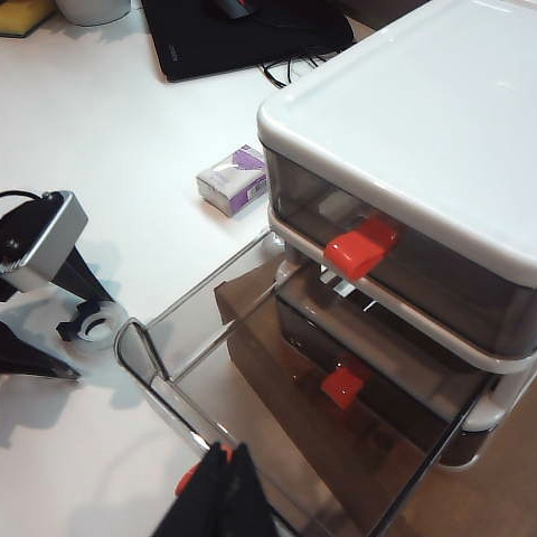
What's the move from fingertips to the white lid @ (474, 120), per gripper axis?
right: 8.0 centimetres, then up: 2.9 centimetres, then forward: 13.1 centimetres
